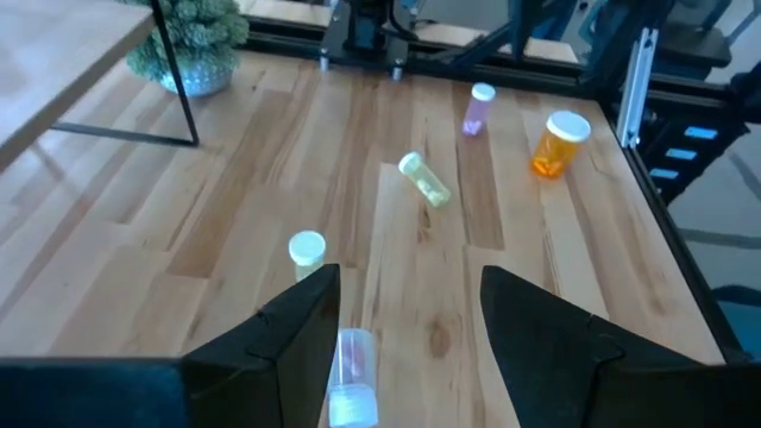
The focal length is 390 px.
Which side, left or right, should the arm veer to deliberately nudge the orange bottle at (568, 128)?
Answer: Right.
If the camera faces along -z, as in OpenGL, which would have the larger z coordinate, the yellow-green bottle at (413, 167) or the ribbed white cap at (352, 404)?
Answer: The ribbed white cap.
With x increasing toward the image's left edge, which of the orange bottle at (568, 128) or the yellow-green bottle at (413, 167) has the smaller x?
Answer: The orange bottle.
Rebuilding this photo as paper cutout layers, should the yellow-green bottle at (413, 167) be placed behind the ribbed white cap at (352, 404)?
Answer: Yes.
